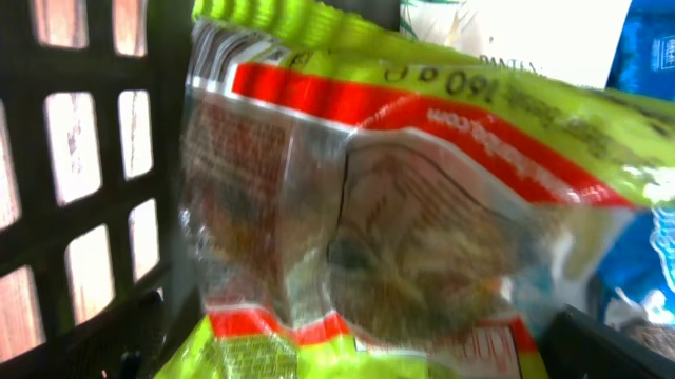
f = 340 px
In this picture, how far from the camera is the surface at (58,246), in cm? The range from the camera to the surface at (58,246) is 7.9 cm.
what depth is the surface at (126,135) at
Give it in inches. The surface at (126,135) appears at a camera distance of 3.8 in.
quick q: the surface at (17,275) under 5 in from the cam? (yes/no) yes
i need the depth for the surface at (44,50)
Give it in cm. The camera sees the surface at (44,50) at a depth of 6.9 cm.
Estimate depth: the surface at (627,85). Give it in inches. In camera coordinates, the surface at (627,85) has a depth of 4.3 in.
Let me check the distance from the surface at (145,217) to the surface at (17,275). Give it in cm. From the surface at (145,217) to the surface at (17,275) it is 4.2 cm.
